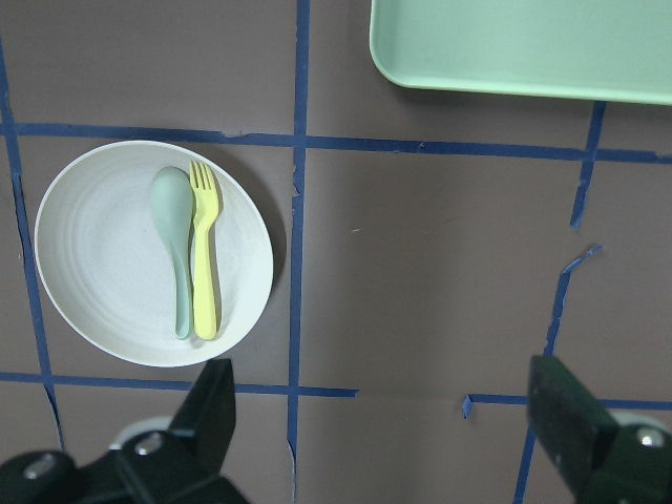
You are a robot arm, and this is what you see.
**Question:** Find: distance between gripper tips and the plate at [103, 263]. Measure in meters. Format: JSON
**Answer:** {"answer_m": 0.363}

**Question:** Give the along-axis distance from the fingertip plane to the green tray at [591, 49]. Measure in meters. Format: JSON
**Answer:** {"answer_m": 0.261}

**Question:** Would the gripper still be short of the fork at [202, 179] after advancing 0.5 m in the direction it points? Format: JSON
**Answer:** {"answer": false}

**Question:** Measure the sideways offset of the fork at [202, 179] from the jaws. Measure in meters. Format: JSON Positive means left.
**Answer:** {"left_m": 0.136}

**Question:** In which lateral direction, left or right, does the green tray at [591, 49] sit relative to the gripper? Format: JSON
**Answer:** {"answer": "right"}

